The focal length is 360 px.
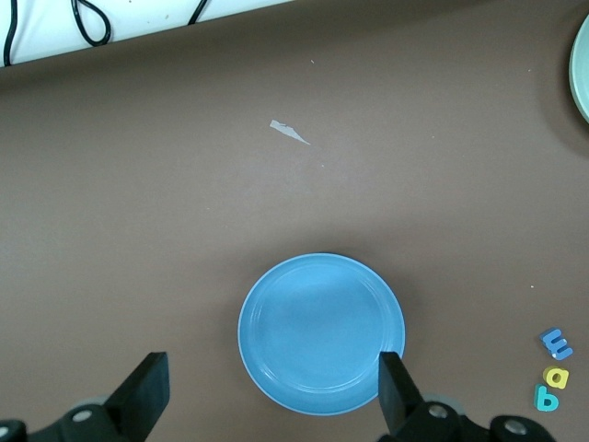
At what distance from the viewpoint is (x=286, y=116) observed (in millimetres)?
434

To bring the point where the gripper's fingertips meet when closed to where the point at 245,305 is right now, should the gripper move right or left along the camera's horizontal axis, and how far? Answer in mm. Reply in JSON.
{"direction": "left", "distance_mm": 51}

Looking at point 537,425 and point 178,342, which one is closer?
point 537,425

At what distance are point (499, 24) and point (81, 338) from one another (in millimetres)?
647

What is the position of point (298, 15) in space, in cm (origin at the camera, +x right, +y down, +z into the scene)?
(0.2, -25.2, 42.6)

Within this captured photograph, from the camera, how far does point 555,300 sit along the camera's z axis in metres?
0.435

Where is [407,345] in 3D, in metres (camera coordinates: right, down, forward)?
(0.137, 0.151, 0.444)

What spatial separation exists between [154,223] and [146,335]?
0.475 feet

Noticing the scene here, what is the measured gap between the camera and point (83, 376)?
0.461m

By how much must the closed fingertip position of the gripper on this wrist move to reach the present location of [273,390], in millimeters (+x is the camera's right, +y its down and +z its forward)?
(-19, 141, 270)

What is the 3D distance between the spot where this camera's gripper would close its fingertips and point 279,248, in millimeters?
281

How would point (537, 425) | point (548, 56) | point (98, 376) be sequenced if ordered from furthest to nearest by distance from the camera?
1. point (98, 376)
2. point (548, 56)
3. point (537, 425)

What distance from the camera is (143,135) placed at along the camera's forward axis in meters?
0.440

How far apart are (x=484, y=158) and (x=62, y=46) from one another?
53.9 cm

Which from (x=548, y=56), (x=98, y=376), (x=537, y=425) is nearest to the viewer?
(x=537, y=425)

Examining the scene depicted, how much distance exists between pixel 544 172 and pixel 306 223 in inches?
11.56

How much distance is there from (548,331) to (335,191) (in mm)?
314

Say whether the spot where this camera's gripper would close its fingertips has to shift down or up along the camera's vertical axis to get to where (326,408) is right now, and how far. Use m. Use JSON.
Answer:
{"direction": "down", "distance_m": 0.160}

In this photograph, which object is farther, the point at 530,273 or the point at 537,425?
the point at 530,273

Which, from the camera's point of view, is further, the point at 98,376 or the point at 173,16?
the point at 98,376

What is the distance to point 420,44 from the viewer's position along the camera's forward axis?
0.423 meters

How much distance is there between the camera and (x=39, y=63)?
0.439 m

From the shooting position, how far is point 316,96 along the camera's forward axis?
431mm

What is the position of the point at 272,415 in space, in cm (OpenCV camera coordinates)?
(-3.1, 24.5, 45.5)

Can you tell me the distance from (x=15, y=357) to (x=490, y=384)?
0.612 m

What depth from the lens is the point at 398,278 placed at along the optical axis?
440mm

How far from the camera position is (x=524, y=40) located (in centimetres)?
41.9
